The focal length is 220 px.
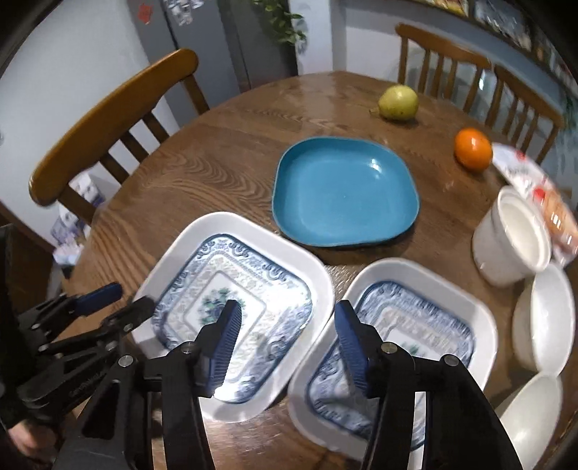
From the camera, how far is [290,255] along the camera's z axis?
17.6cm

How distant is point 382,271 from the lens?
0.527 feet

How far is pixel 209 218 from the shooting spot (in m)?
0.198

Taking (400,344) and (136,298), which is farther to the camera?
(136,298)

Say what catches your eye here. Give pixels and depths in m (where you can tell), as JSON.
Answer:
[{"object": "white cup", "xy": [513, 235]}, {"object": "snack bag", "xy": [542, 195]}, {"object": "blue plate", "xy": [343, 192], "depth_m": 0.211}, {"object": "pear", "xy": [397, 103], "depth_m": 0.237}]

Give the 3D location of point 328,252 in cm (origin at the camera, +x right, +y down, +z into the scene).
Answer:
(3.6, 0.4, 18.9)

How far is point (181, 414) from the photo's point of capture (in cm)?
4.6

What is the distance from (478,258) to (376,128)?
21.9cm

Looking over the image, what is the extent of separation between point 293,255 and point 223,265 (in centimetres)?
6.4

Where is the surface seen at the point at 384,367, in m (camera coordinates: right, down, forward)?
(0.037, 0.045, 0.069)

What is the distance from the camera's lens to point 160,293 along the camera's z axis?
183mm

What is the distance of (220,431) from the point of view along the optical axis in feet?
0.416

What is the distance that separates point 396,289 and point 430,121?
1.022ft

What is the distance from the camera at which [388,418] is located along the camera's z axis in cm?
4.5

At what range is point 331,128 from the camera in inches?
10.74

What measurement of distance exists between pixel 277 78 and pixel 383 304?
4.388 ft

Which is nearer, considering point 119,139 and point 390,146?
point 390,146

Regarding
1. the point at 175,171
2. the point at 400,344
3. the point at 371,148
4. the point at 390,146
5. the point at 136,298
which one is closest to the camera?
the point at 400,344
